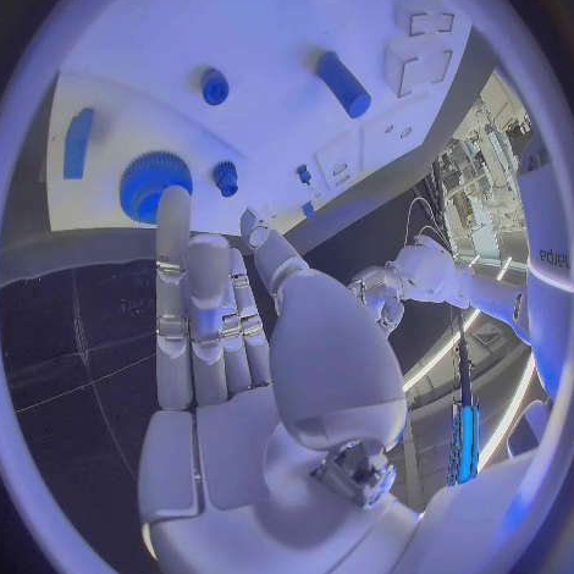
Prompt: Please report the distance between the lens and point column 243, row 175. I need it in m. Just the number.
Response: 0.157

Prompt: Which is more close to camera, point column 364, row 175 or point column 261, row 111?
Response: point column 261, row 111

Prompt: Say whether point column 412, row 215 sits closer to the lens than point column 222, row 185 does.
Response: nope

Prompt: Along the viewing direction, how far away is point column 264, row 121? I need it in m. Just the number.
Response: 0.101

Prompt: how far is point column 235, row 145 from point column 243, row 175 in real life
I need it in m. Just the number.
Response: 0.050

